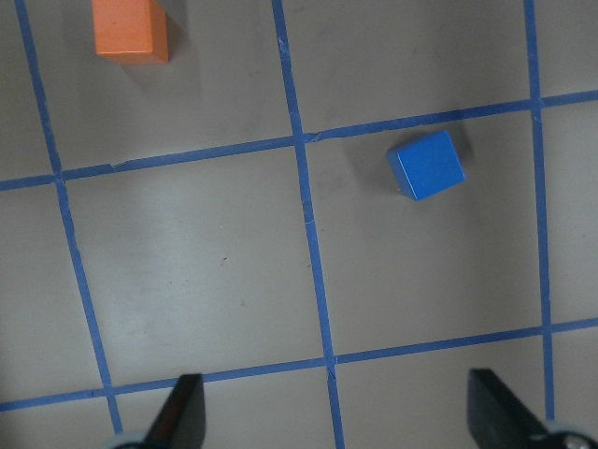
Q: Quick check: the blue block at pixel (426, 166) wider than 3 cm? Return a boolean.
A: True
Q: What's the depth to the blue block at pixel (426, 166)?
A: 390 mm
